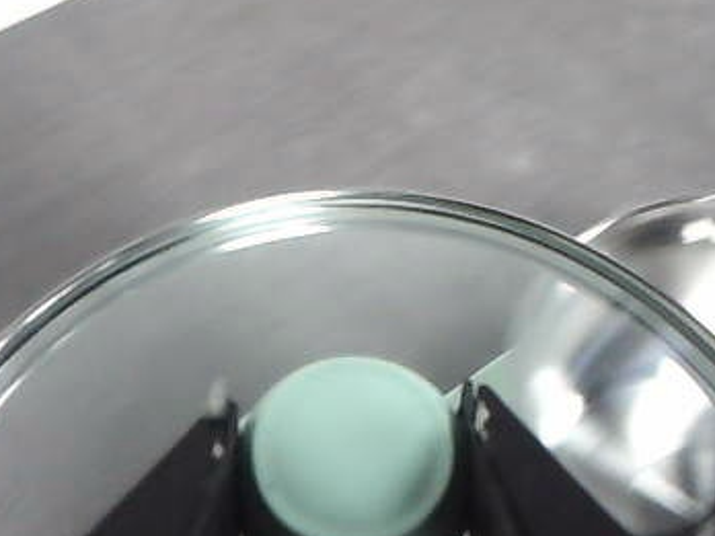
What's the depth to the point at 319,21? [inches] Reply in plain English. It's 22.5 inches away.
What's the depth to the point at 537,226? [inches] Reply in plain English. It's 7.8 inches away.
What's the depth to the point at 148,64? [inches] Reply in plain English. It's 21.7 inches away.
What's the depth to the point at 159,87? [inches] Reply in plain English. It's 21.3 inches away.
